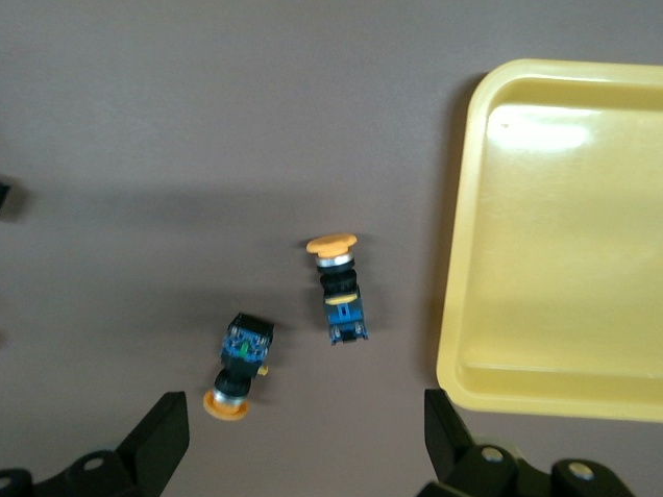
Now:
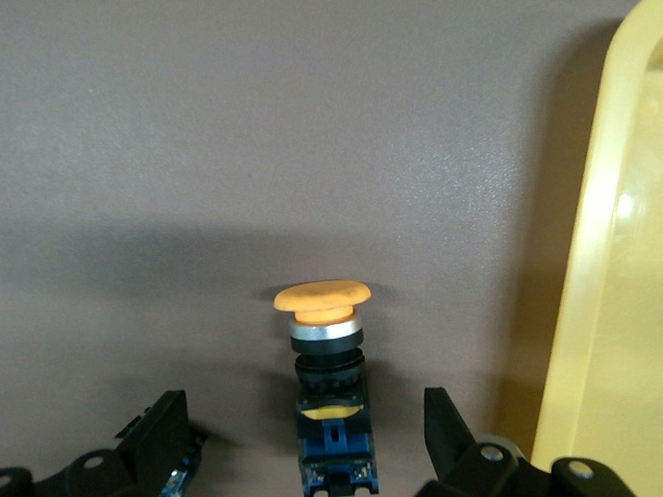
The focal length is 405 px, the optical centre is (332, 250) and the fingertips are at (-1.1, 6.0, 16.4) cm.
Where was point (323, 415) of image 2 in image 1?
[337, 302]
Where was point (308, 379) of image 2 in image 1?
[327, 286]
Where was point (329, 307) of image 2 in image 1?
[336, 248]
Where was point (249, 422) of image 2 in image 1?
[297, 315]
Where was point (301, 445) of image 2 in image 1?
[327, 318]
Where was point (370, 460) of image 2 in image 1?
[362, 322]
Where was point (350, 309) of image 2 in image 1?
[347, 249]
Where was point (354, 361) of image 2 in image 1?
[351, 275]
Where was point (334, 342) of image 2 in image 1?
[339, 266]
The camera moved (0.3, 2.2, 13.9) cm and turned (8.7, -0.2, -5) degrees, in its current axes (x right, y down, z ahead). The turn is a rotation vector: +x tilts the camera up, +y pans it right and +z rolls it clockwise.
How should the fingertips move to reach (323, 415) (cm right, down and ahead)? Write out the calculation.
Same point in image 1: (337, 302)
Lens distortion: small
Corrected for the turn = (337, 302) rotated by (-8.7, 0.2, 5) degrees = (331, 366)
Parallax in y = 366 − 415 = -49 px
Pixels from centre = 366 − 250 = 116 px
Depth = (focal length × move down − pixels from centre × move ahead) / parallax = (405 × 2.2 − 116 × 13.9) / (-49) = (891 − 1612.4) / (-49) = -721.4 / (-49) = 14.7 cm
Right of the camera = (x − centre x) × depth / focal length = (323 − 332) × 14.7 / 405 = -0.3 cm
Down from the camera = (y − centre y) × depth / focal length = (415 − 250) × 14.7 / 405 = 6.0 cm
From the fingertips = (right, down, depth) − fingertips = (-0.3, 6.0, 14.7) − (-1.1, 6.0, 16.4) = (0.8, 0.0, -1.7) cm
Would the fingertips close on that exact spot? yes
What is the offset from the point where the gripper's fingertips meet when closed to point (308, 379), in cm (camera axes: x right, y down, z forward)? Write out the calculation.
Same point in image 1: (327, 286)
Lens distortion: small
Corrected for the turn = (327, 286) rotated by (-8.7, 0.2, 5) degrees = (322, 349)
Parallax in y = 349 − 379 = -30 px
Pixels from centre = 349 − 250 = 99 px
Depth = (focal length × move down − pixels from centre × move ahead) / parallax = (405 × 2.2 − 99 × 13.9) / (-30) = (891 − 1376.1) / (-30) = -485.1 / (-30) = 16.2 cm
Right of the camera = (x − centre x) × depth / focal length = (308 − 332) × 16.2 / 405 = -1.0 cm
Down from the camera = (y − centre y) × depth / focal length = (379 − 250) × 16.2 / 405 = 5.2 cm
From the fingertips = (right, down, depth) − fingertips = (-1.0, 5.2, 16.2) − (-1.1, 6.0, 16.4) = (0.1, -0.8, -0.2) cm
Would the fingertips close on that exact spot? yes
